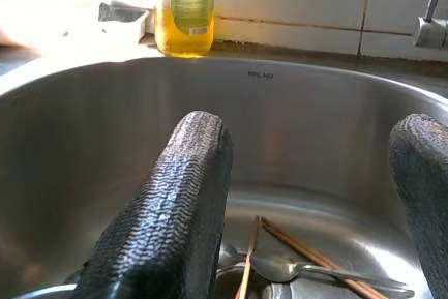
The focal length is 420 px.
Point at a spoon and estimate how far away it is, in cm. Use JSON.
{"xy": [276, 267], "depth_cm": 47.0}
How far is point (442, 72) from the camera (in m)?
0.505
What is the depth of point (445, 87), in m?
0.464
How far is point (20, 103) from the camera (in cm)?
37.4
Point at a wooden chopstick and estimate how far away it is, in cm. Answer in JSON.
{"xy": [286, 238], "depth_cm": 50.6}
